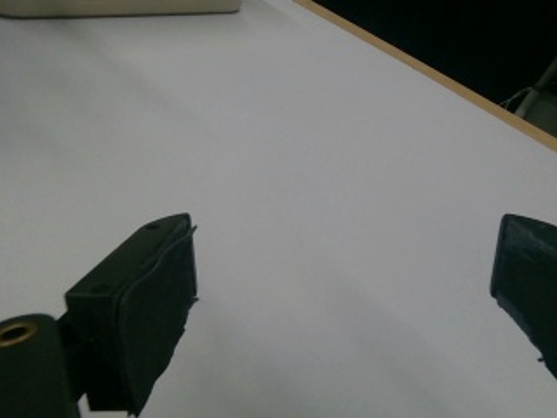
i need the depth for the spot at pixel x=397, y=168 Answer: That's 27.5 cm.
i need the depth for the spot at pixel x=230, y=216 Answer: That's 20.8 cm.
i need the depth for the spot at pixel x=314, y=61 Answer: That's 38.4 cm.
